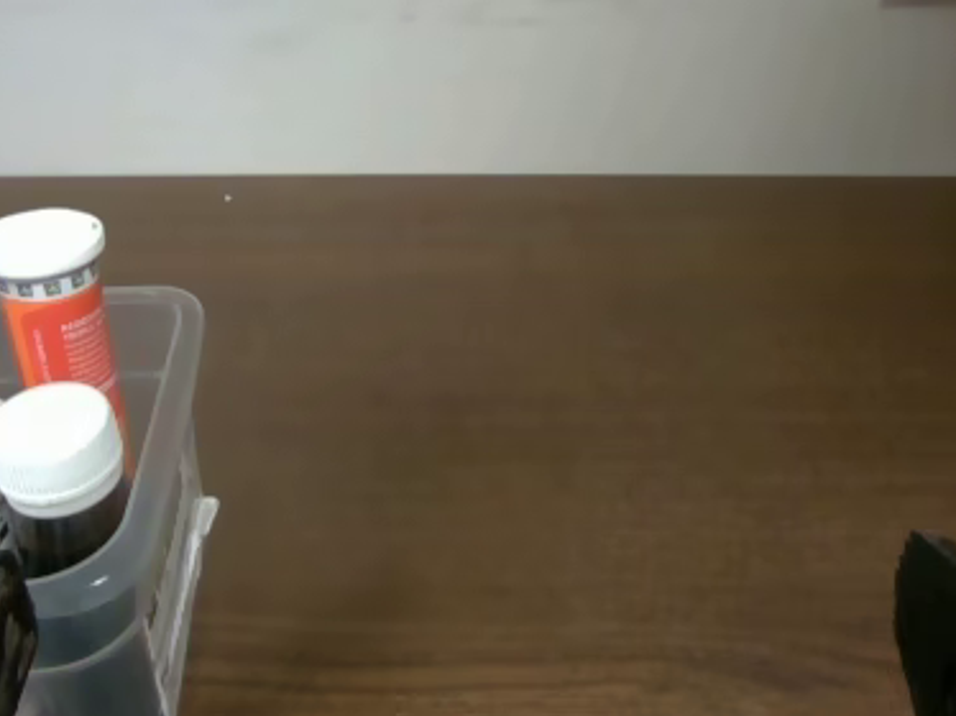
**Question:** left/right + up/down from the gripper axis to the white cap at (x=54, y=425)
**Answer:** It's 0.093 m to the left and 0.044 m down.

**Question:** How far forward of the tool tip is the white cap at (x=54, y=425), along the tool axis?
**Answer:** 0.099 m in the pointing direction.

